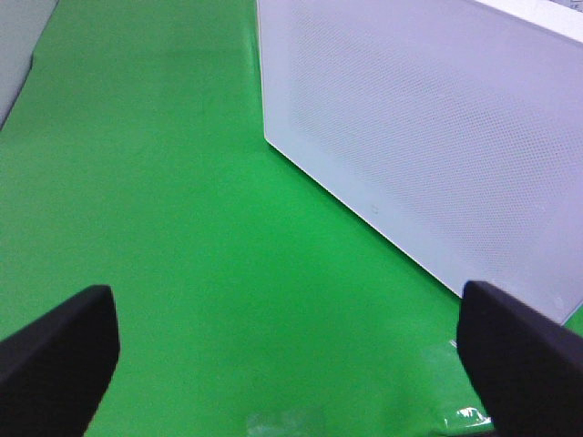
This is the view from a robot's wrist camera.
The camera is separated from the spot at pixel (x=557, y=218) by 28.6 centimeters.
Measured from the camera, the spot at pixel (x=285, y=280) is 43.1 centimeters away.
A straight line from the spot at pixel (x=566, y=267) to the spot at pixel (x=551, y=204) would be 4.8 centimeters long.
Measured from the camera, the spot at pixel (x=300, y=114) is 46.6 centimeters away.
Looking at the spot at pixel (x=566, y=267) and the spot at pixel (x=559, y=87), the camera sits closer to the spot at pixel (x=559, y=87).
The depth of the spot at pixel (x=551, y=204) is 28.4 centimeters.
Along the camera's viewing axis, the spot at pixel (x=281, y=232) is 47.1 centimeters out.
